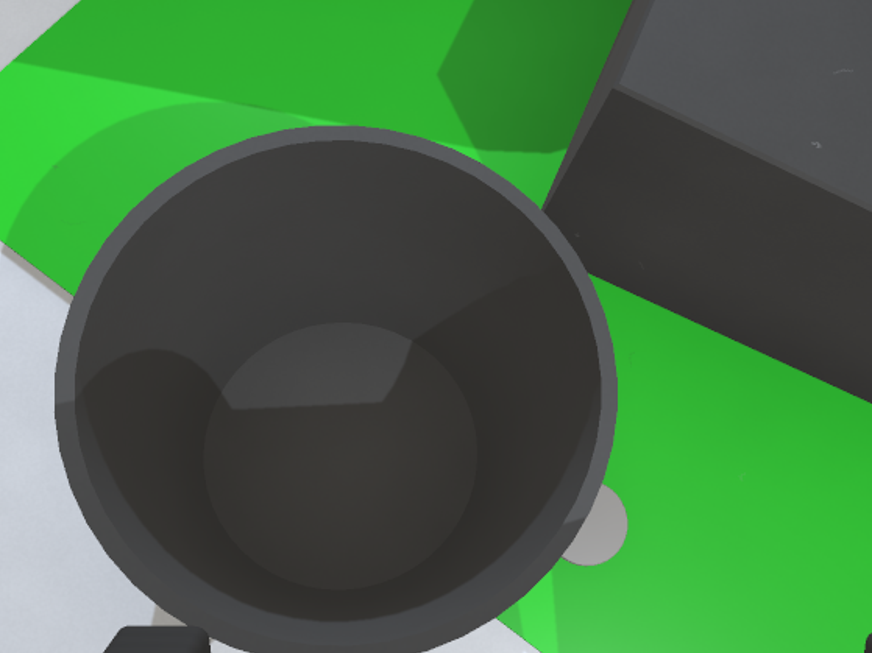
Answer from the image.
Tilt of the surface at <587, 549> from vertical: 90°
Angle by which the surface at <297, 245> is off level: 85°
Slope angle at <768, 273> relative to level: 90°
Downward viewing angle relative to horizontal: 73°
